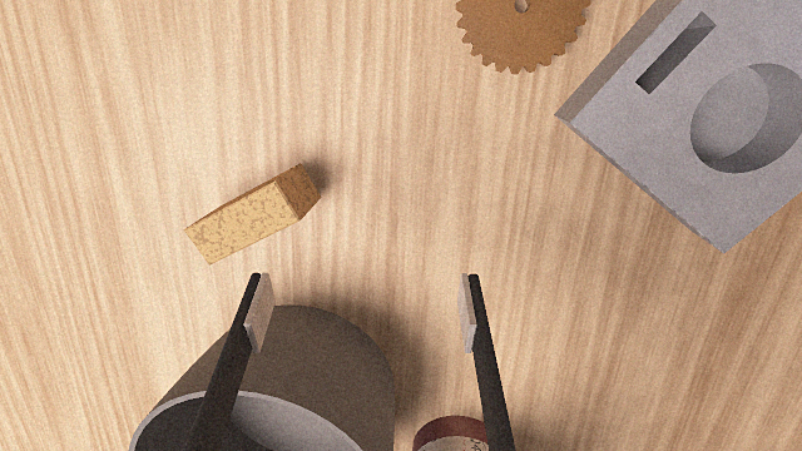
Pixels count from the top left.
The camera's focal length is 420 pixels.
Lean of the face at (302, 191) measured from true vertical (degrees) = 0
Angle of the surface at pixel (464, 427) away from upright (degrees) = 0
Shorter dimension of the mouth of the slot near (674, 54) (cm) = 0.7
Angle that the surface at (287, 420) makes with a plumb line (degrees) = 90
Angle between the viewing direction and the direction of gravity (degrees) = 22
